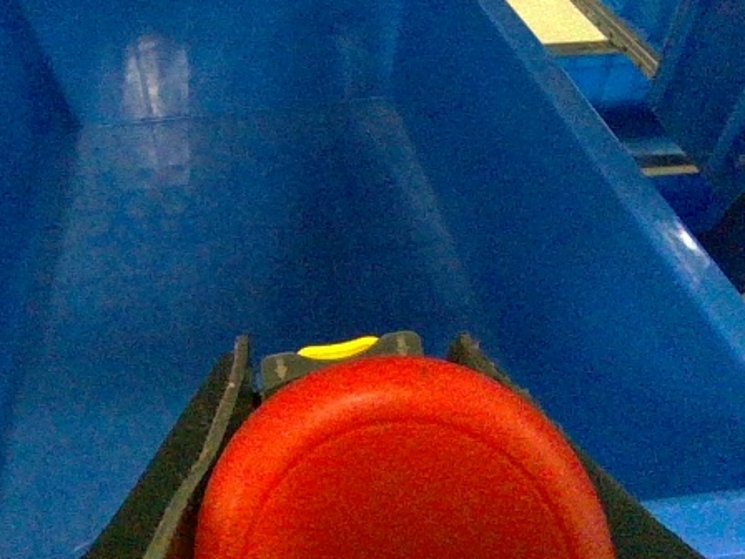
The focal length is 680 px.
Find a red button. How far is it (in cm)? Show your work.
Position in the image: (406, 494)
Edge pixels: (210, 479), (591, 479)
Size in pixels = 591 - 210 = 381 px
Physical size ~ 3.6 cm
Distance from the camera = focal length * physical size / size in pixels = 680 * 3.6 / 381 = 6.4 cm
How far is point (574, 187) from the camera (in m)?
0.316
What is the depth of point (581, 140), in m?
0.310
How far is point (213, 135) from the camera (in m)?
0.607
